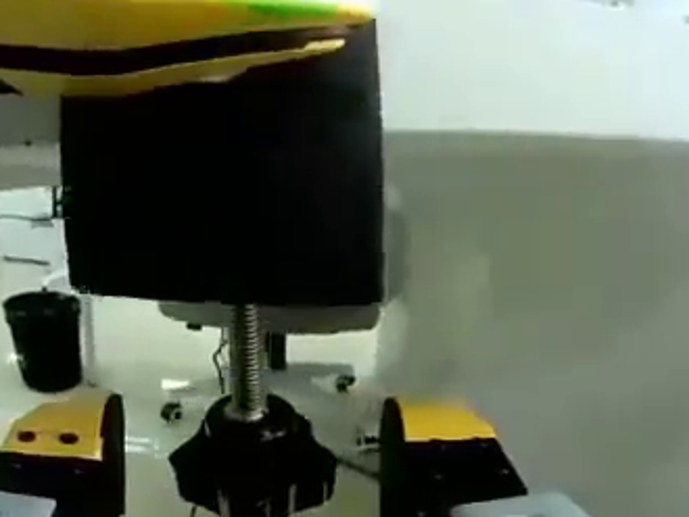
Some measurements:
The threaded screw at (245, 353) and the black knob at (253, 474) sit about 28 mm from each other.
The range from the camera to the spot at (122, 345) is 1463 mm.
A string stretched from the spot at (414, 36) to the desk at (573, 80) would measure 28 mm.
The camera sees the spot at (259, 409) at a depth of 92 mm.
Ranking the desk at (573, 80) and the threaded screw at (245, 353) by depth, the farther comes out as the threaded screw.
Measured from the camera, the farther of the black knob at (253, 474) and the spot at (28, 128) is the black knob at (253, 474).
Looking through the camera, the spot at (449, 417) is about 95 mm away.
